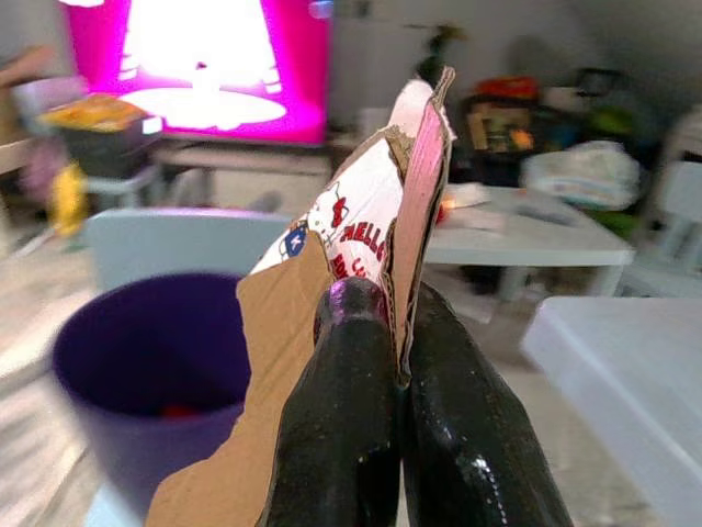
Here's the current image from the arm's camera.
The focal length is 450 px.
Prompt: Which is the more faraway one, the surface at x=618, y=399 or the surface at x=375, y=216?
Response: surface at x=618, y=399

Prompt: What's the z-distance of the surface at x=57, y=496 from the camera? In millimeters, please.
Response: 920

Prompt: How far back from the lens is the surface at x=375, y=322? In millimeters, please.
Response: 74

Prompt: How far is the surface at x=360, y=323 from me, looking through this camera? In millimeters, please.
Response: 72

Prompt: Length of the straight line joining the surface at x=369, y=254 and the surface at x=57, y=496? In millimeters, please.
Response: 1110

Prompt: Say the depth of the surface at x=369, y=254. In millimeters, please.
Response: 134

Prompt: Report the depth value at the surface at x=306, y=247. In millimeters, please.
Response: 163

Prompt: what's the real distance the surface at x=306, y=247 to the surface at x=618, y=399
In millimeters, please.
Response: 249

